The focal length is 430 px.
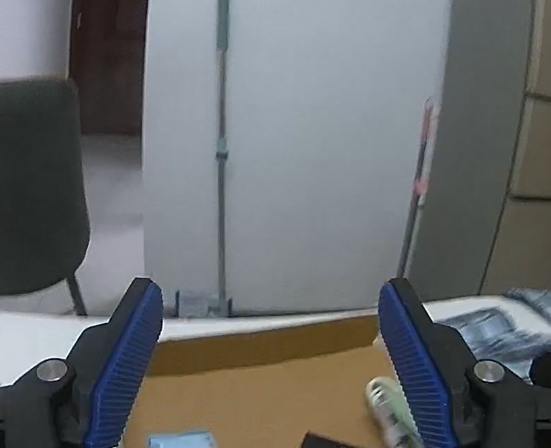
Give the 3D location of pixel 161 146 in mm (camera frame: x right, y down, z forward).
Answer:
(-353, -235, 1287)

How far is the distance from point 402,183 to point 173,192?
2.518 feet

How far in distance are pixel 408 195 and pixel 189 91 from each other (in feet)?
2.653

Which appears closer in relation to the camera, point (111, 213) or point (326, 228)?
point (326, 228)

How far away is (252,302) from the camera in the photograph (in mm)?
1547

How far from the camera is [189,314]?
1.534m

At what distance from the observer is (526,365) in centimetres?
34.0

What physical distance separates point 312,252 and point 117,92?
296.9 centimetres

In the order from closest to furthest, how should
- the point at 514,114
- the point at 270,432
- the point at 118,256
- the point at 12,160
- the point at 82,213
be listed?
the point at 270,432, the point at 12,160, the point at 514,114, the point at 82,213, the point at 118,256

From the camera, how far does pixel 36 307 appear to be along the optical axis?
5.073 feet

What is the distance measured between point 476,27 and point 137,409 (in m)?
1.233

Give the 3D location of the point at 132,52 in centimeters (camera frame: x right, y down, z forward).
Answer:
(-129.9, -151.7, 350.7)

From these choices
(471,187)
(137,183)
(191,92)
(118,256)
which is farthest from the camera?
(137,183)

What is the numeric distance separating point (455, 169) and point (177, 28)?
0.941m

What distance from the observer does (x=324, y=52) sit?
4.025ft

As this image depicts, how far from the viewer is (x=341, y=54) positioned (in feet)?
4.048

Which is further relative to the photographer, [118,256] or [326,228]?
[118,256]

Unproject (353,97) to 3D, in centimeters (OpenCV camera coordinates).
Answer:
(24.6, -39.2, 129.2)

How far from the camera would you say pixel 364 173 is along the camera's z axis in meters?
1.397

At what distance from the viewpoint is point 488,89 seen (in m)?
1.024

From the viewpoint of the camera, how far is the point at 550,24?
765mm

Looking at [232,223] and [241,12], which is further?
[232,223]

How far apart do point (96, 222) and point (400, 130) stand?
1784 millimetres
